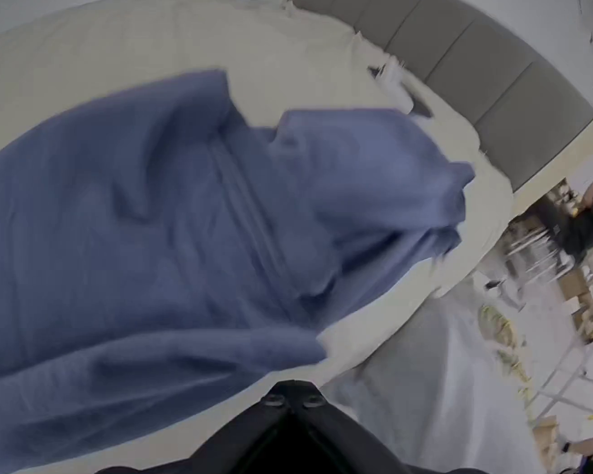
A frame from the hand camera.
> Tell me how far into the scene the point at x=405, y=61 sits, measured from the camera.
That's 52 cm.
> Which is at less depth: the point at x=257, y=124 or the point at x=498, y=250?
The point at x=257, y=124.
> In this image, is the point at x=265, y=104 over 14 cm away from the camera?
Yes.
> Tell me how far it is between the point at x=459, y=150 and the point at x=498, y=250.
154 cm
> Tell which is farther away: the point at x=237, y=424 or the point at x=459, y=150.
The point at x=459, y=150 is further away.
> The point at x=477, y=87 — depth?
I'd say 41 cm.
